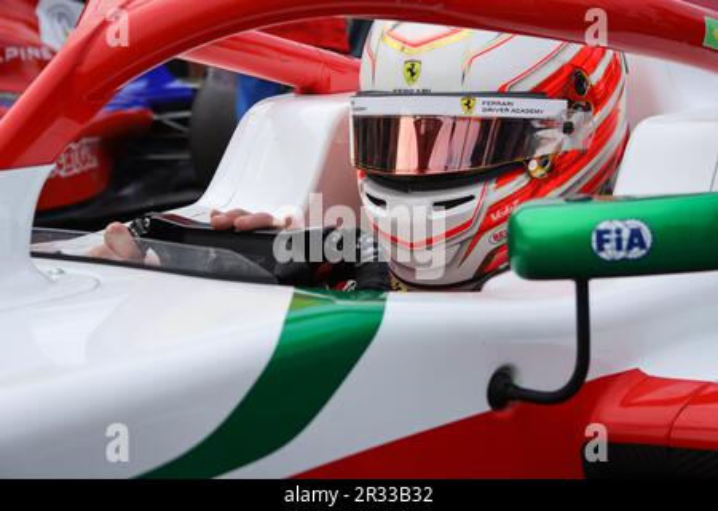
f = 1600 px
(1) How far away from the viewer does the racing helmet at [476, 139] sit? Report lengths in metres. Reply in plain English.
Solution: I'd say 1.66 meters.
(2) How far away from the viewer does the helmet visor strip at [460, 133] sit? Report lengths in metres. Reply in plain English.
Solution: I'd say 1.67 meters.
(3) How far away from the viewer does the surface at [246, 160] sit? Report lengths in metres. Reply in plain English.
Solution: I'd say 2.18 meters.
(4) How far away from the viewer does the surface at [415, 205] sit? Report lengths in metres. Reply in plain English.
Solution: I'd say 1.70 meters.
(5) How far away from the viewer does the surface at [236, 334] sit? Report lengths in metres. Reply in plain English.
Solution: I'd say 1.26 meters.
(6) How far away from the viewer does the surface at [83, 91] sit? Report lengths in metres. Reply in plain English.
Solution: I'd say 1.43 meters.
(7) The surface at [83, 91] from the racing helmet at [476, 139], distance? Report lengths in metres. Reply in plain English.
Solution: Roughly 0.44 meters.
